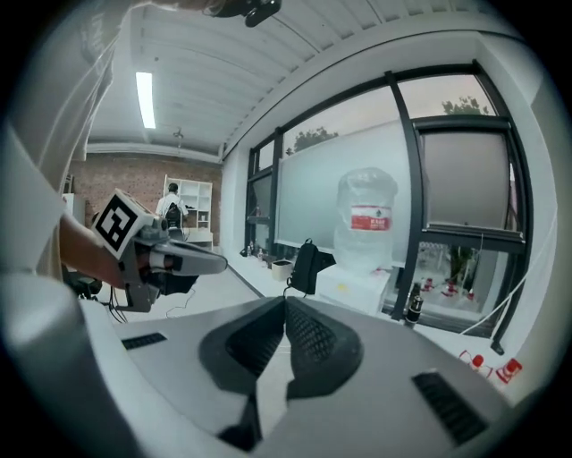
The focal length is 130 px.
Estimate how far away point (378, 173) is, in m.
0.472
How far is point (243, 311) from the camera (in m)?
0.077
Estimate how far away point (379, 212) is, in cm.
47.2
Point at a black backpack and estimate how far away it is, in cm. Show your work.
Location: (308, 261)
Opposite edges: (299, 290), (313, 244)
Span in the image = √((313 - 299)² + (290 - 244)²) = 48 px
Physical span ≈ 46.2 cm
Depth = focal length × physical span / span in the image = 130 × 46.2 / 48 = 125.1 cm
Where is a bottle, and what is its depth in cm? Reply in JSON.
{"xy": [366, 191], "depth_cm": 47.9}
